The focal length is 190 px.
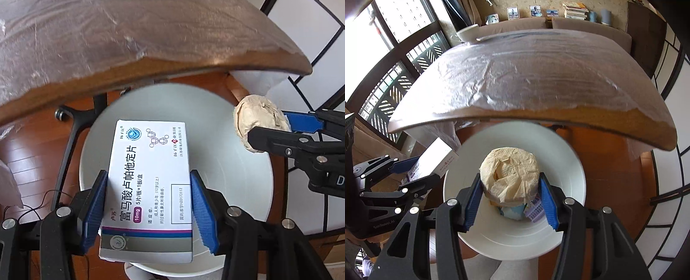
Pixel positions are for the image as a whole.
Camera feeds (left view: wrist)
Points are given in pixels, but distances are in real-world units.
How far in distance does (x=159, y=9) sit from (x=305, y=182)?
1.219 metres

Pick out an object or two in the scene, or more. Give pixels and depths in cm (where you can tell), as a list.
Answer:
- wad (258, 120): 14.9 cm
- wooden table (118, 30): 17.9 cm
- white medicine box (149, 186): 10.8 cm
- black wheeled table leg (74, 126)
- white round bin (249, 176): 31.3 cm

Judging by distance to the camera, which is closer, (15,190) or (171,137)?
(171,137)

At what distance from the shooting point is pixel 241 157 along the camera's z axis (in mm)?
331

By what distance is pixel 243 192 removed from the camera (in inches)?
12.36

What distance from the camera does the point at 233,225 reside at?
7.3 centimetres

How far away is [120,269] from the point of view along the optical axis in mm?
736

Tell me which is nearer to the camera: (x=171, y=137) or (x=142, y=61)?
(x=171, y=137)

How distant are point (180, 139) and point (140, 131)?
0.027m

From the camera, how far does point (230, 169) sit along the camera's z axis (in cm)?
35.3

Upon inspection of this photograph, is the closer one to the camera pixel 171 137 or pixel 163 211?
pixel 163 211

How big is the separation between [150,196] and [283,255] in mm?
76

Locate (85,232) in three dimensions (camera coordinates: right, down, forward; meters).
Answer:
(-0.035, 0.039, 0.066)

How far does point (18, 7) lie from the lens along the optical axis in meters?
0.168

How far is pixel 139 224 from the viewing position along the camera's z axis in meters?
0.095

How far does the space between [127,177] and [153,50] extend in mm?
130

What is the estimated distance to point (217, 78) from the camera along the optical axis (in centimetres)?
140.2

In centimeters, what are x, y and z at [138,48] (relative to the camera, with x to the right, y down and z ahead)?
(-3.2, -9.1, 17.2)
